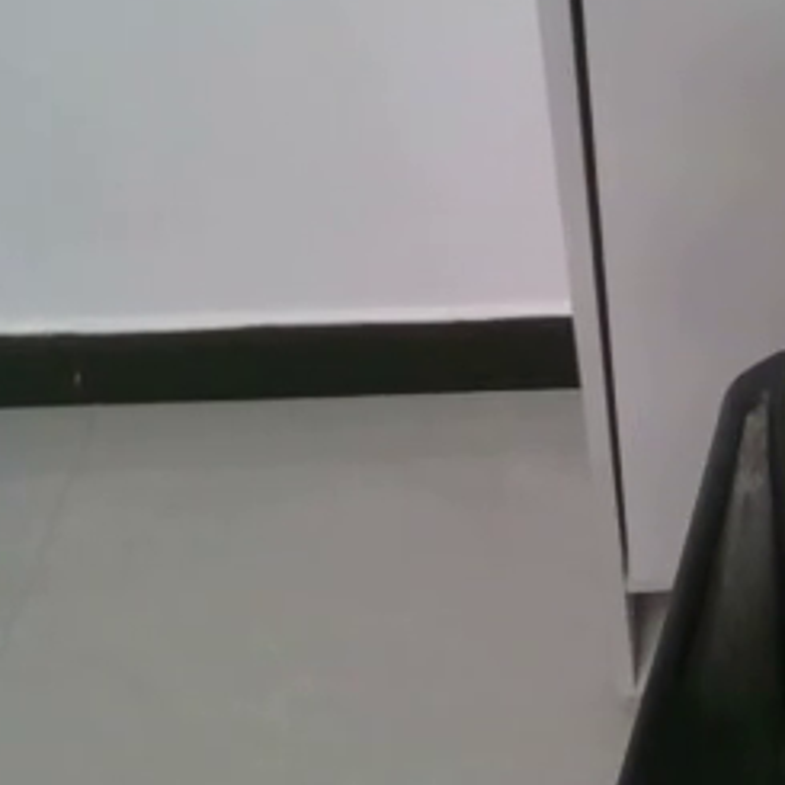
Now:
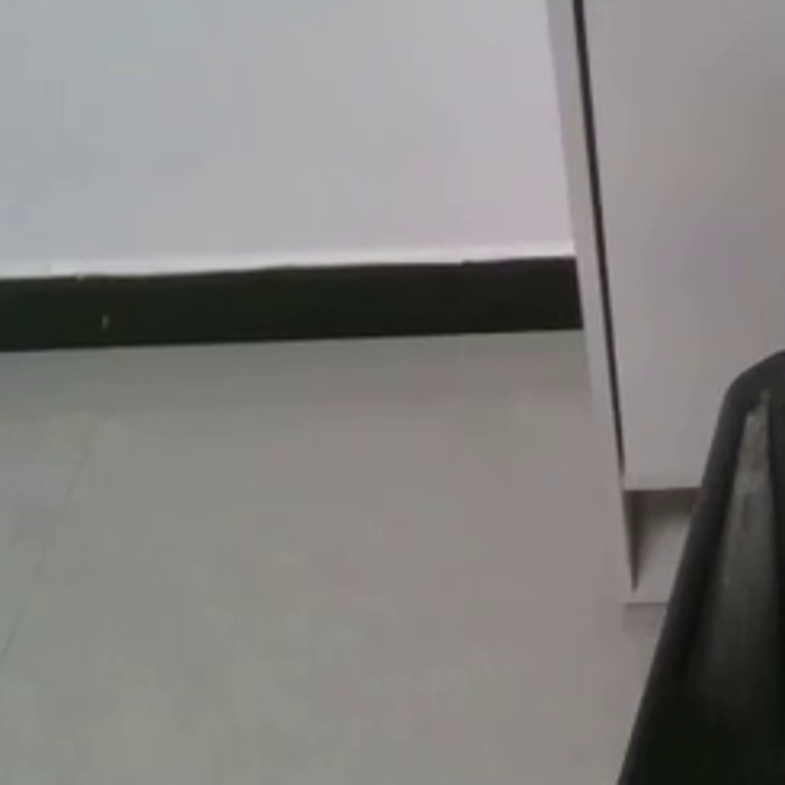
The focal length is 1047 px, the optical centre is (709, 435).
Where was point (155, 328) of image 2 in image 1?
[128, 386]
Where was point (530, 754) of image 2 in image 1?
out of view
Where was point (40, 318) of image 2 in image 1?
[5, 375]
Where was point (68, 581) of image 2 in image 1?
[29, 664]
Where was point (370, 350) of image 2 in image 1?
[355, 410]
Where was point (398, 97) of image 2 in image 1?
[386, 152]
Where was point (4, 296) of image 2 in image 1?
out of view
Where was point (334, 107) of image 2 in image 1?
[317, 162]
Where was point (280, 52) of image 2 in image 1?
[258, 105]
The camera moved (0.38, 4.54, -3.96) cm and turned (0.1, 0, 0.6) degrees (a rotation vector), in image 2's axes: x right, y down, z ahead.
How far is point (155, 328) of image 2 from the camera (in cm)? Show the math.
In image 1: (128, 386)
Lens distortion: small
Corrected for the turn = (128, 386) rotated by (-0.1, 0, -0.6) degrees = (128, 394)
Parallax in y = 394 − 328 = 66 px
Pixels from centre = 394 − 435 = -41 px
Depth = (focal length × move down − pixels from centre × move ahead) / parallax = (1047 × 4.54 − (-41) × (-3.96)) / 66 = (4753.38 − 162.36) / 66 = 4591.02 / 66 = 69.6 cm
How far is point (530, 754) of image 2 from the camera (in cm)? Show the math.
In image 1: out of view, so can't triangulate
Depth by eye ≈ 56.3 cm
